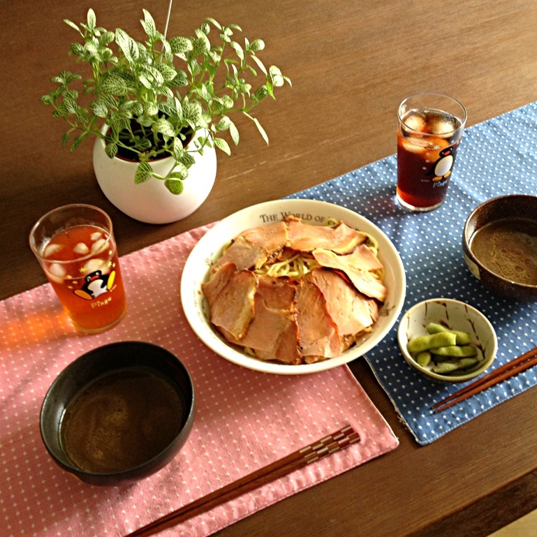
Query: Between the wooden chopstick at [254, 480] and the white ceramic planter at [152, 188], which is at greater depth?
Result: the white ceramic planter
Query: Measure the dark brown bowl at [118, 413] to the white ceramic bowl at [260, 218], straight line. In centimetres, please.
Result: approx. 25.7 cm
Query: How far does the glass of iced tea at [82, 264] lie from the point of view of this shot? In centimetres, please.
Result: approx. 86.4 cm
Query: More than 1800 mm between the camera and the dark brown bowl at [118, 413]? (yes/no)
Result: no
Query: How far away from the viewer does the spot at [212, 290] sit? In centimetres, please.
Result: approx. 90.2 cm
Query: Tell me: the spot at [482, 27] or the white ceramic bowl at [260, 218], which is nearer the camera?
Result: the white ceramic bowl at [260, 218]
